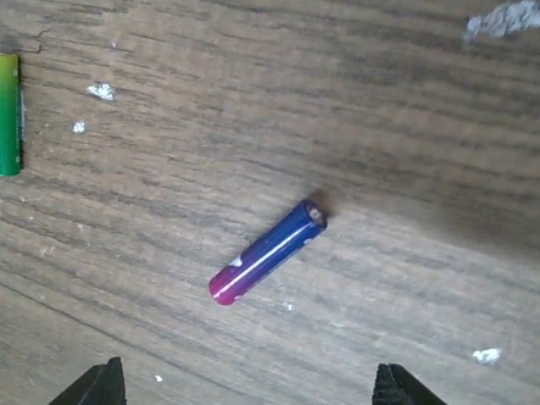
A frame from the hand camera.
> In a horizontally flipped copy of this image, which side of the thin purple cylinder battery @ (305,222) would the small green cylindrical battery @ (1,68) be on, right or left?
right
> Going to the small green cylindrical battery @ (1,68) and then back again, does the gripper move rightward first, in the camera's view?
no
